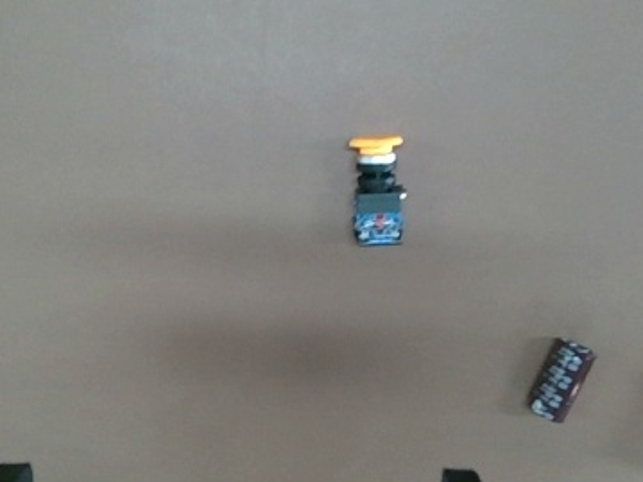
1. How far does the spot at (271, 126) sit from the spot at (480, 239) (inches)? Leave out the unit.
7.3
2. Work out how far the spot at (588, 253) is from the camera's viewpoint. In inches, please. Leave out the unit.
21.9
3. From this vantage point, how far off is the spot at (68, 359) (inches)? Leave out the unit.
21.8
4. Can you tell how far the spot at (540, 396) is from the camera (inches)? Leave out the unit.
22.0
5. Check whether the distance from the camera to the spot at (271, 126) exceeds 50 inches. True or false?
False
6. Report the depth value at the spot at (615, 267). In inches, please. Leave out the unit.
22.1
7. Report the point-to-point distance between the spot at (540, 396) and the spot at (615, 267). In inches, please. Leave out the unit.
4.7
